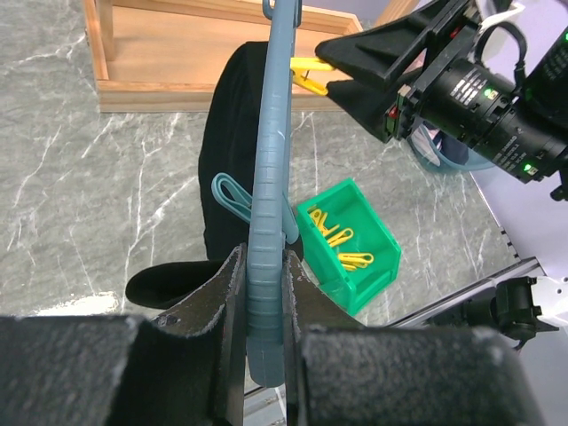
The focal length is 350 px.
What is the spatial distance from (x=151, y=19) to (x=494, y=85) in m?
0.592

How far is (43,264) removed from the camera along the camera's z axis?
41.4cm

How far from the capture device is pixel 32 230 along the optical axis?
42.3 centimetres

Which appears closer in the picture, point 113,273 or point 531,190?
point 113,273

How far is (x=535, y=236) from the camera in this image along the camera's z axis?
0.790 meters

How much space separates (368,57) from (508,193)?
0.720 metres

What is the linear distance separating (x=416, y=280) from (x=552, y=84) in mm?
466

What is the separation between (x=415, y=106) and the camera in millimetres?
282

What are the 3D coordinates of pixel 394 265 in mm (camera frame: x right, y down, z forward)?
(177, 80, 549)

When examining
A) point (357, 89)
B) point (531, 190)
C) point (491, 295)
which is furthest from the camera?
point (531, 190)

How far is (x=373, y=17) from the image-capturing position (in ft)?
3.002

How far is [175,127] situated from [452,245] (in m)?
0.579

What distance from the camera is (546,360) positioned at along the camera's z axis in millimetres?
682

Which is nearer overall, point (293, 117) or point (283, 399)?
point (283, 399)

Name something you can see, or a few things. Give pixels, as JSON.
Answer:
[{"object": "teal peg", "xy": [232, 195]}]

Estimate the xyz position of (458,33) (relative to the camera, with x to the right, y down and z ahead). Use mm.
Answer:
(137, -142, 268)

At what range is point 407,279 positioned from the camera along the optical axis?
0.627 meters

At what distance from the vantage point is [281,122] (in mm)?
136
